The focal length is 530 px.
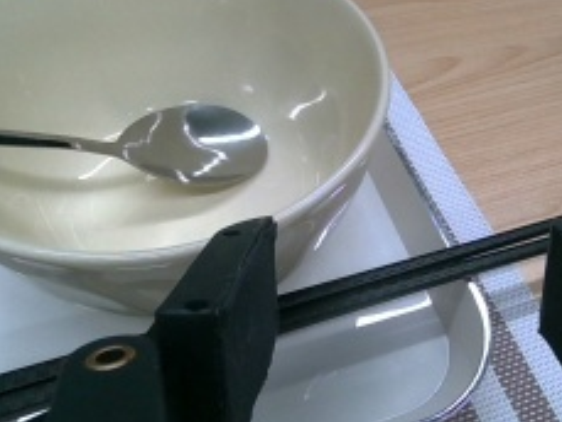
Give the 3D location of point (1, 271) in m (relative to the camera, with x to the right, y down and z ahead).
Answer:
(-0.090, 0.020, 0.188)

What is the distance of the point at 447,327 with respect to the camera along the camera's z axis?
0.162 meters

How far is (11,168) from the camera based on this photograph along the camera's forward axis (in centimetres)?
17.2

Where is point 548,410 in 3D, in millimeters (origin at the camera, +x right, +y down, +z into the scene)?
(80, 60, 147)

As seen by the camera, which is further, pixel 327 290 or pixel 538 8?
pixel 538 8

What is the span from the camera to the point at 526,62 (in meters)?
0.247

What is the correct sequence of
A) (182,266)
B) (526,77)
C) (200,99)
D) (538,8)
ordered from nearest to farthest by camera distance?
1. (182,266)
2. (200,99)
3. (526,77)
4. (538,8)

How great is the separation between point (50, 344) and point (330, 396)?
3.37 inches

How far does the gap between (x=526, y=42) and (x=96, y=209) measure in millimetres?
213

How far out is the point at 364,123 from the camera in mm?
140

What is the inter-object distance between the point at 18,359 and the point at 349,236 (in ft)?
0.357

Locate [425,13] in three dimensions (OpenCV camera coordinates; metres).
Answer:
(0.076, -0.103, 0.273)

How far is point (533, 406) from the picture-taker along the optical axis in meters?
0.149

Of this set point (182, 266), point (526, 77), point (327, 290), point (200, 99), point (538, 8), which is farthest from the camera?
point (538, 8)

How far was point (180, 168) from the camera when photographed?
0.597 feet

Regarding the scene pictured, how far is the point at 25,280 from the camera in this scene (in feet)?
0.605

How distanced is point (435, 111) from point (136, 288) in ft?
0.519

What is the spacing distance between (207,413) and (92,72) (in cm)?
14.7

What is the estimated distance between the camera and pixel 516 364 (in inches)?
6.18

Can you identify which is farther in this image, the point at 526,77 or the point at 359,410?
the point at 526,77

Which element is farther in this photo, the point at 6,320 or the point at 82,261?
the point at 6,320

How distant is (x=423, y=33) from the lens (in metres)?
0.263

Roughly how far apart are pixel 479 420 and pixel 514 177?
0.328 ft
